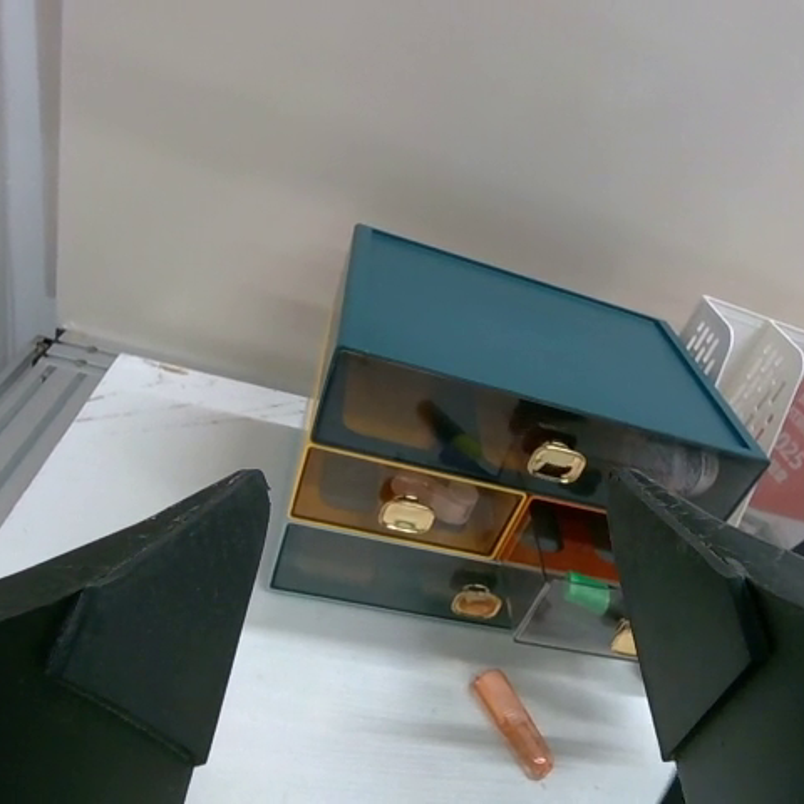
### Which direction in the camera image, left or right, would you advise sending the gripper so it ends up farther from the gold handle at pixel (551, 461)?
Left.

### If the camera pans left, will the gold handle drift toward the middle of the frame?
No.

